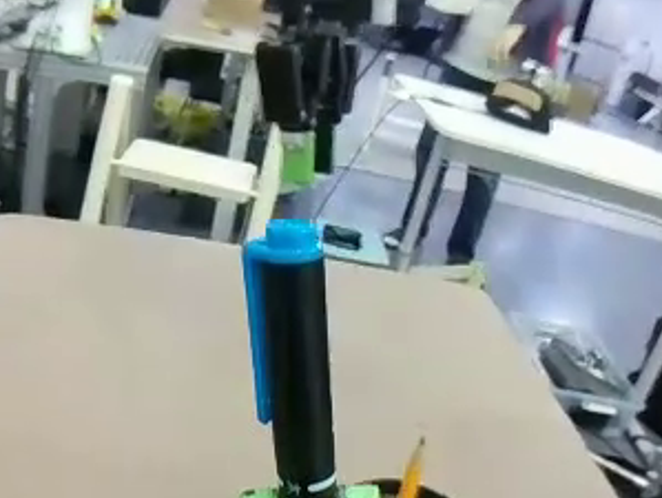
> Guess how far the point at (195, 306) is from the lens. Round it. Answer in a sentence.
The depth of the point at (195, 306) is 0.8 m.
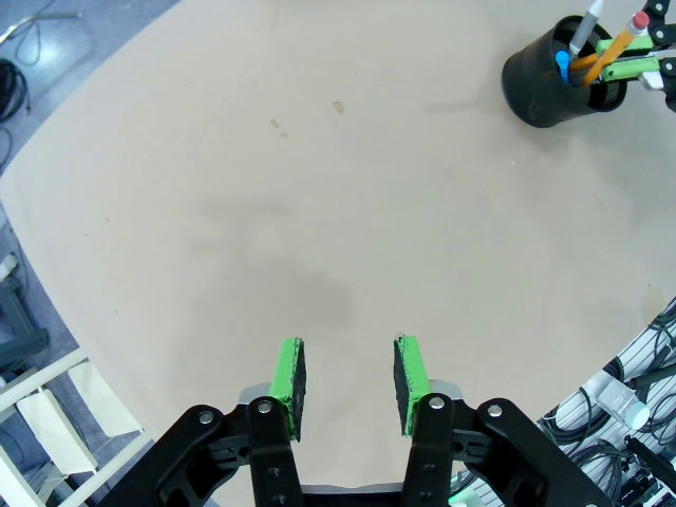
> Guess how far the blue pen seen at (562, 64) is from the lens. Round it. Answer in a sentence.
The depth of the blue pen seen at (562, 64) is 0.2 m.
